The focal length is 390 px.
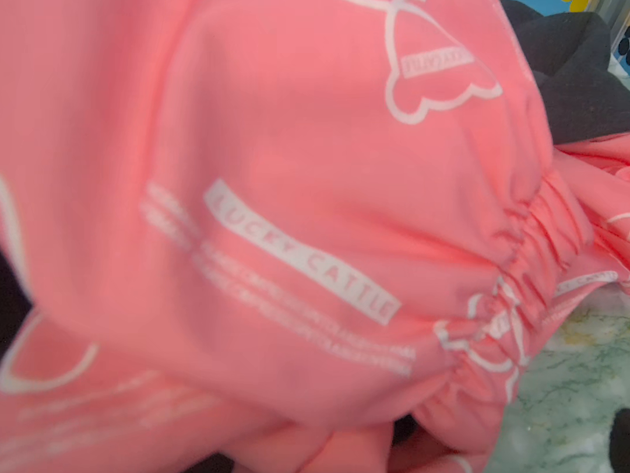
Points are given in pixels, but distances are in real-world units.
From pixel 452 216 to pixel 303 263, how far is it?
0.111 ft

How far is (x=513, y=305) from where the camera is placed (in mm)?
88

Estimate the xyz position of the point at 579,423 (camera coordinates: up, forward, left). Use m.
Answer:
(-0.080, 0.157, -0.117)

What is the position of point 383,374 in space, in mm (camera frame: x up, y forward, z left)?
(-24, 74, -13)

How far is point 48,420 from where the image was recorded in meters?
0.08

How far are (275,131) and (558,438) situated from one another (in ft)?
0.56

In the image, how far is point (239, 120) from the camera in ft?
0.26

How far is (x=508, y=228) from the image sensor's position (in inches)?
3.48

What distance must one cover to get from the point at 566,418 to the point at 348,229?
15.4 centimetres

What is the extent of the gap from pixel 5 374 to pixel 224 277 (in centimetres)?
4.2

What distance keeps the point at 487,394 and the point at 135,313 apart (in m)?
0.07

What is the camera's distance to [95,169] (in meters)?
0.07

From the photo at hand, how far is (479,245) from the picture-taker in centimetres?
8.3

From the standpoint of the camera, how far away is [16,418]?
78 mm

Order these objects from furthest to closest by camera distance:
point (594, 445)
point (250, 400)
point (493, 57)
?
point (594, 445) → point (493, 57) → point (250, 400)

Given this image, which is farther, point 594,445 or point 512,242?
point 594,445

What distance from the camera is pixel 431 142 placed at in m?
0.09

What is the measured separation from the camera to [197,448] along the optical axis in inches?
2.97

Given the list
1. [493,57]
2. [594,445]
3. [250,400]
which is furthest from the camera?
[594,445]

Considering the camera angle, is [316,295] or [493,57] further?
[493,57]

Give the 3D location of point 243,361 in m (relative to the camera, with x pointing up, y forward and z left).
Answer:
(-0.019, 0.069, 0.010)

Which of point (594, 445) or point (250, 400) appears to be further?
point (594, 445)

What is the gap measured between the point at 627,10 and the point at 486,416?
1.532 feet
